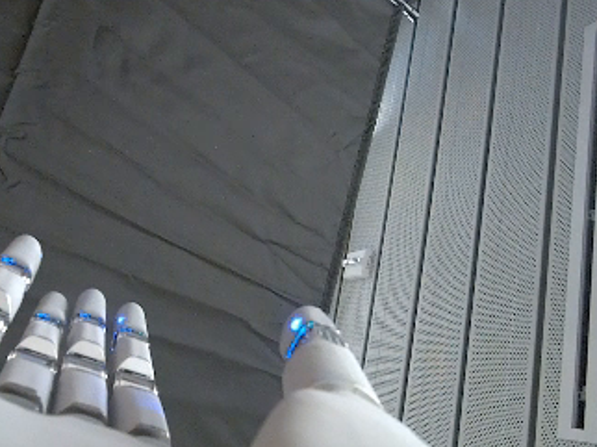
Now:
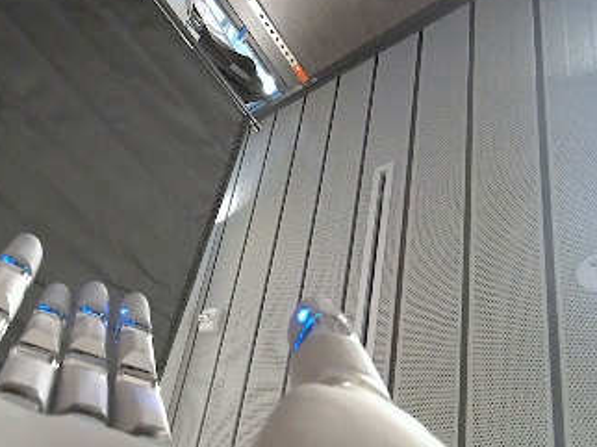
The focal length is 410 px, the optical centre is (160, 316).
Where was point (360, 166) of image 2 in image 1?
[560, 27]
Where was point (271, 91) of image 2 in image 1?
out of view
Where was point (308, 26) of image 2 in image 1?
out of view
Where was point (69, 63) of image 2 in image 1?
[189, 2]
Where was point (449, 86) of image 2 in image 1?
out of view
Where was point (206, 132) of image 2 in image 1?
[349, 39]
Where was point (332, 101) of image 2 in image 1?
out of view
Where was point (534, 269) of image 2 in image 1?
out of view
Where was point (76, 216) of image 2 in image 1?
[214, 171]
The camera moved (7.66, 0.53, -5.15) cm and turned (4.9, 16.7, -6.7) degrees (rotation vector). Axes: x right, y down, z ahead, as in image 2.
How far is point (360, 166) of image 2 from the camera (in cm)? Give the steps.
Match in image 1: (560, 27)
Lens distortion: small, but non-square pixels can throw off triangulation
Depth by eye ≈ 188.8 cm
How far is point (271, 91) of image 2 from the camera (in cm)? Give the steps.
Match in image 1: out of view, so can't triangulate
Depth by eye ≈ 243.3 cm
